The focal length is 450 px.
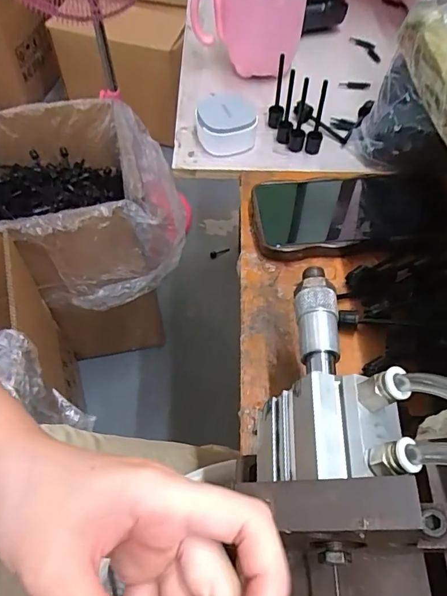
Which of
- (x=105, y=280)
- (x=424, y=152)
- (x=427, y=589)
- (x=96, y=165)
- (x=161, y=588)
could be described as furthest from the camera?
(x=96, y=165)

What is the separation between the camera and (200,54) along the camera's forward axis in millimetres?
553

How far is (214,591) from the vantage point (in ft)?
0.49

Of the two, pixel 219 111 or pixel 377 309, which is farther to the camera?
pixel 219 111

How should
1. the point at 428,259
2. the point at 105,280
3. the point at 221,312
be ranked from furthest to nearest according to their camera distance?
1. the point at 221,312
2. the point at 105,280
3. the point at 428,259

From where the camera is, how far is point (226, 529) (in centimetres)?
14.9

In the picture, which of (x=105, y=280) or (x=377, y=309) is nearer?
(x=377, y=309)

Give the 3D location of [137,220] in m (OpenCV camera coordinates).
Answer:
(-0.151, -0.125, 0.826)

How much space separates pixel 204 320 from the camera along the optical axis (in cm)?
120.1

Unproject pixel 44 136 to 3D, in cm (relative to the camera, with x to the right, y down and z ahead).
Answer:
(-37.7, -32.5, 101.8)

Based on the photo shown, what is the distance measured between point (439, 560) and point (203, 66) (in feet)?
1.76

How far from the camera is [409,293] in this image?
13.18 inches

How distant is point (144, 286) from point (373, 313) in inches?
24.33

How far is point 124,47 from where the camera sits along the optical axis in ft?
4.77

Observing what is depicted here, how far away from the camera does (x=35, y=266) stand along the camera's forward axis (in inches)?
34.10

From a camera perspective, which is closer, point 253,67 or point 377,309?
point 377,309

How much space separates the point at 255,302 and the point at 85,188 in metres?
0.77

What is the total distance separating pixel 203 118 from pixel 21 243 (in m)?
0.50

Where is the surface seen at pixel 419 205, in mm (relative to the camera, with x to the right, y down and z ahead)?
(193, -85, 464)

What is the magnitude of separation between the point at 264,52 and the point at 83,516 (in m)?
0.48

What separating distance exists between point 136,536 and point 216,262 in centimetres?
120.1

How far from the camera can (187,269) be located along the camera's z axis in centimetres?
133.2

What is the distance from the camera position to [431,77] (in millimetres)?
271
